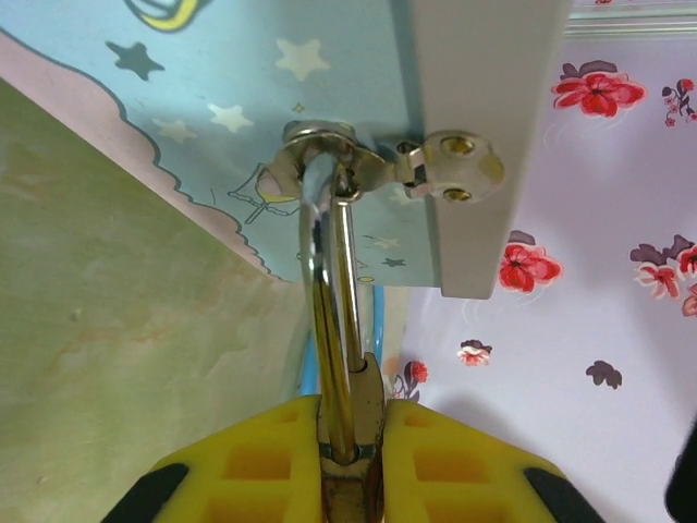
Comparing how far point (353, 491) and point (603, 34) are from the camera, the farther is point (603, 34).
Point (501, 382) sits 59.0 centimeters from the camera.
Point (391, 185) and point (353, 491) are 5.2 centimeters apart.
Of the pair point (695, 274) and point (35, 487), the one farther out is point (695, 274).
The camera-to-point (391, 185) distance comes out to 7.8 centimeters.
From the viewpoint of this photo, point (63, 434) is 9.4 centimeters away.
